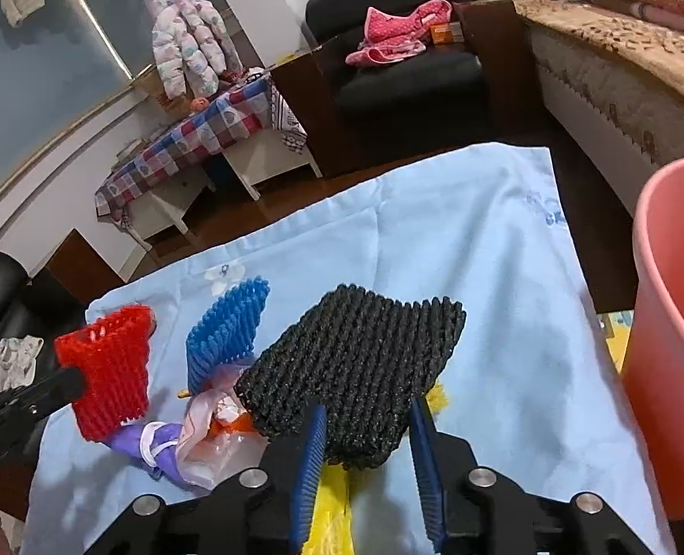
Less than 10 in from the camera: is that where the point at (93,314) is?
No.
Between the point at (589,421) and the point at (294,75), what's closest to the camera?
point at (589,421)
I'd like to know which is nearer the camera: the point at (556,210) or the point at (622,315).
point at (556,210)
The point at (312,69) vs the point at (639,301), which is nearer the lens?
point at (639,301)
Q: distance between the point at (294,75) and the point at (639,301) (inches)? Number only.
52
